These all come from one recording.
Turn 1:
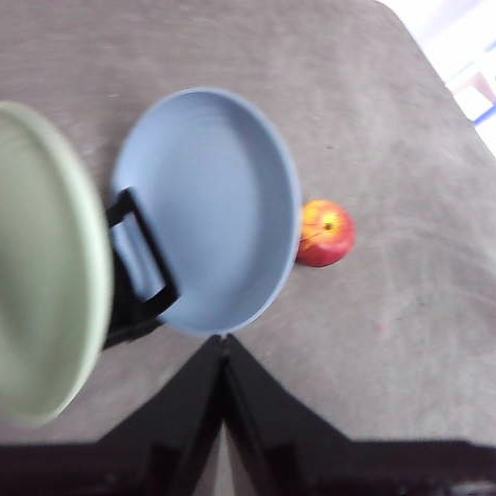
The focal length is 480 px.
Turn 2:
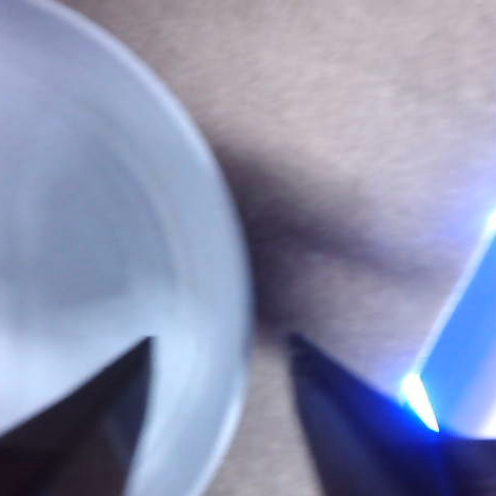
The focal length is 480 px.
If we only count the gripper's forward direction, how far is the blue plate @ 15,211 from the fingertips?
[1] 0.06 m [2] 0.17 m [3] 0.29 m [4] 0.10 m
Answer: [1]
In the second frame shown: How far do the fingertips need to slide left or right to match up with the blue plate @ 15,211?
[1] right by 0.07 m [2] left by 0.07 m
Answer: [2]
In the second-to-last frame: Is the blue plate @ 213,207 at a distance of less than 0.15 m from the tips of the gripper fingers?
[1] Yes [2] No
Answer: [2]
